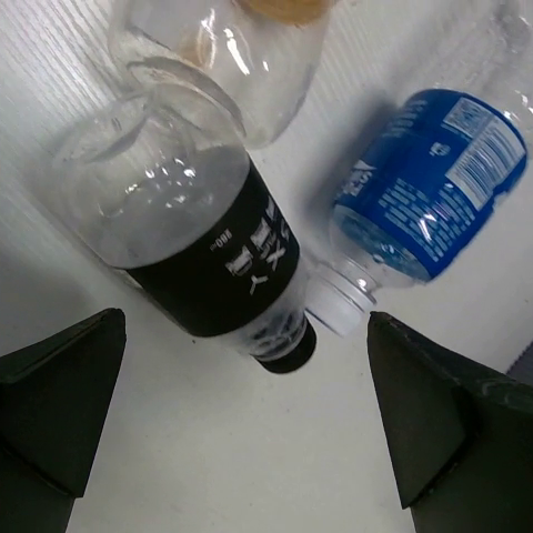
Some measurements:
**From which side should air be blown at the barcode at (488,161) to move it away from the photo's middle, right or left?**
Left.

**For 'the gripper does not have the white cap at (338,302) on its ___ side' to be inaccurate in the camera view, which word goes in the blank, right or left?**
Right.

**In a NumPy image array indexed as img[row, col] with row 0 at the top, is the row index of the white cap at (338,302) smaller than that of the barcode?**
No.

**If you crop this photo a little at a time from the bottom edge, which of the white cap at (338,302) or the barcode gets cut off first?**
The white cap.

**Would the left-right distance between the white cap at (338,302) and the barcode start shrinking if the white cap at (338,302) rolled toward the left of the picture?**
No.

